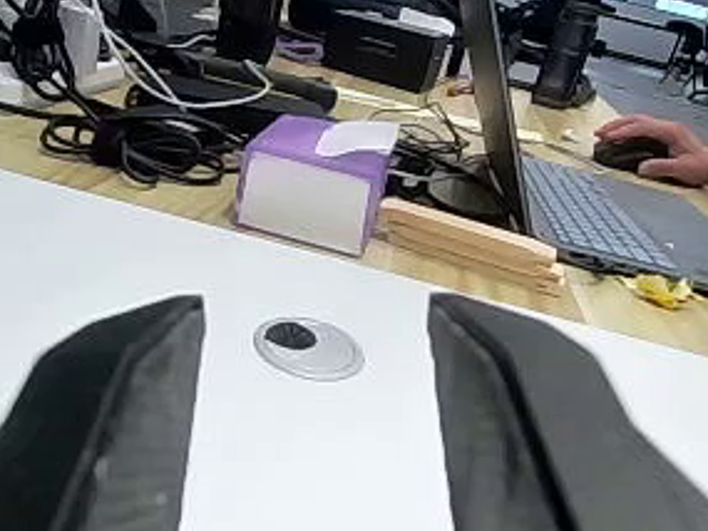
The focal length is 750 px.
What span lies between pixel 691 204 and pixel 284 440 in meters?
0.728

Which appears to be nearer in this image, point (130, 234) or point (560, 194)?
point (130, 234)

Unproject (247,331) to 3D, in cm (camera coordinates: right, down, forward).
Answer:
(-5.5, 3.4, 38.5)

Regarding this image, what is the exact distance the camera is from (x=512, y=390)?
7.2 centimetres

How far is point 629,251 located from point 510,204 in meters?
0.113

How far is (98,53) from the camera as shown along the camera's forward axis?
72.3 centimetres

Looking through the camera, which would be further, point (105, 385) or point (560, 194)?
point (560, 194)

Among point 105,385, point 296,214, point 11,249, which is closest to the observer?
point 105,385

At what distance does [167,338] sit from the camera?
0.081m

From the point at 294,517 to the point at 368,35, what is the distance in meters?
1.093

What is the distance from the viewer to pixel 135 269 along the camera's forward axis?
1.366 ft

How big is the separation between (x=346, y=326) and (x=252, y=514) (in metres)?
0.158

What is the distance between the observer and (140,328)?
0.080 metres

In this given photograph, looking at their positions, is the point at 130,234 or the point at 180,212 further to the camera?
the point at 180,212

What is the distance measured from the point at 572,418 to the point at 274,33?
112.8cm

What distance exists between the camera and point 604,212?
0.777 metres

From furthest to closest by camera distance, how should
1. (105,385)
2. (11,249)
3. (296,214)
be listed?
(296,214)
(11,249)
(105,385)

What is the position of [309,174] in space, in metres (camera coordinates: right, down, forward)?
(-0.031, -0.063, 0.519)

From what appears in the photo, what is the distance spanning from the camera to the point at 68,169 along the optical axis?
55.5cm

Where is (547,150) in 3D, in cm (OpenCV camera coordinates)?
(26.3, -15.8, 104.3)

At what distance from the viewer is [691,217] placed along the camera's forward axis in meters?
0.847

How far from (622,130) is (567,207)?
1.167 feet

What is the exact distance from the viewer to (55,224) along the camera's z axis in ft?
1.449
